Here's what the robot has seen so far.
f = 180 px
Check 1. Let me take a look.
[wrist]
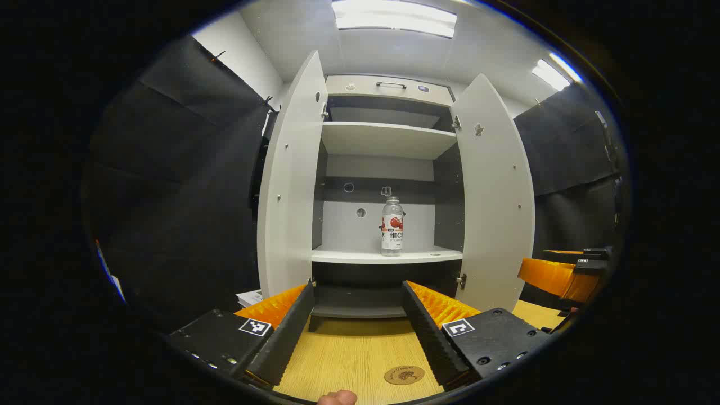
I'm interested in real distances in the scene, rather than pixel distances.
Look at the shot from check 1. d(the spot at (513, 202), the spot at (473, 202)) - 15.7 cm
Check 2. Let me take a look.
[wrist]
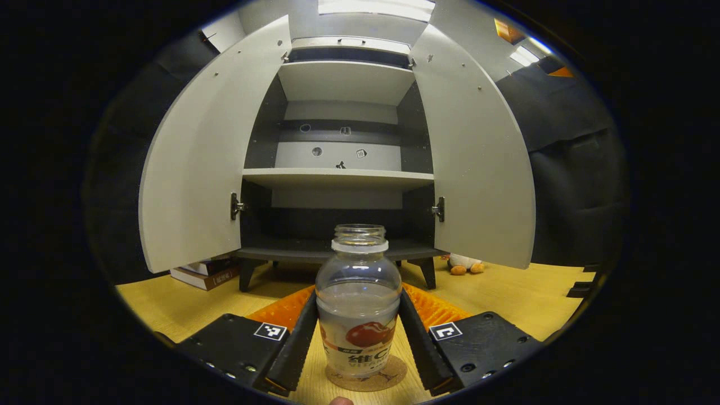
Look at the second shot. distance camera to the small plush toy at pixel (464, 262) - 49.8 cm
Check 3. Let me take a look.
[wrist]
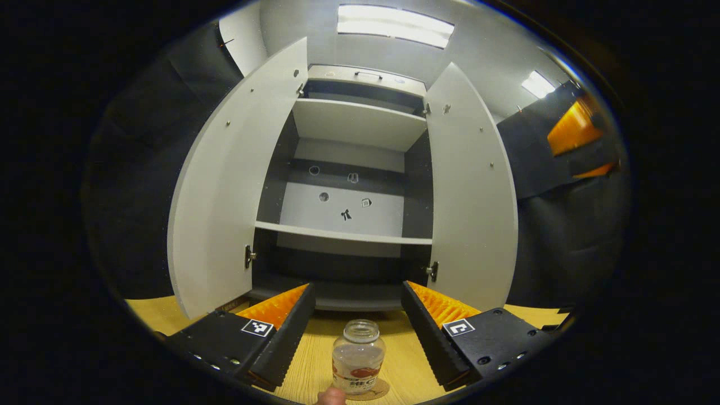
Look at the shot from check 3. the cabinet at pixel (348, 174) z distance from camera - 70.5 cm
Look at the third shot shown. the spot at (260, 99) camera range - 25.4 cm
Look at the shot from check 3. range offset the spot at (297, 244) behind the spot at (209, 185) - 41.6 cm
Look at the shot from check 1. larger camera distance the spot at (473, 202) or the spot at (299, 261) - The spot at (473, 202)
